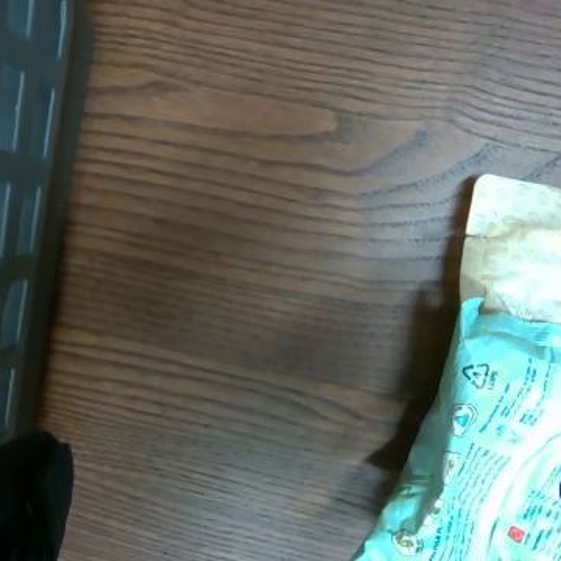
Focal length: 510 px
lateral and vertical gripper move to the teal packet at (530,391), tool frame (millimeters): 81 right; 42 down
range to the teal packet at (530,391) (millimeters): 180
